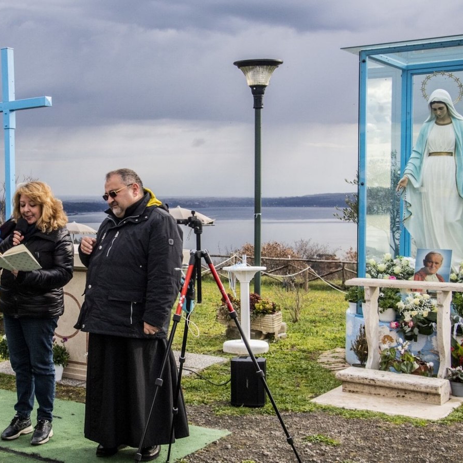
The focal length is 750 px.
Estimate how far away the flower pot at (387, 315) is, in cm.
810.2
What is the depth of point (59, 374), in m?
7.574
